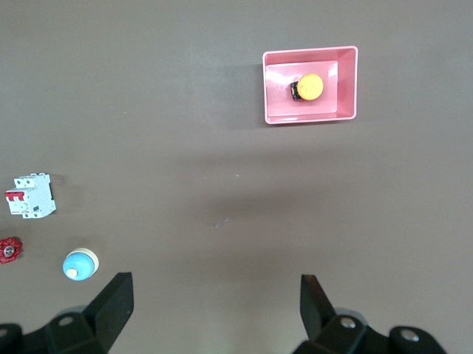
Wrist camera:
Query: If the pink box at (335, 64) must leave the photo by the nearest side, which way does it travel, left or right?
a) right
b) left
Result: a
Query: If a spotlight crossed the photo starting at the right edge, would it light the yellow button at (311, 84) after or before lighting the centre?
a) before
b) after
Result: a
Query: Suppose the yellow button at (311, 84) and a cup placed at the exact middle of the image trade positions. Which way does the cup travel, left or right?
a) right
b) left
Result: a
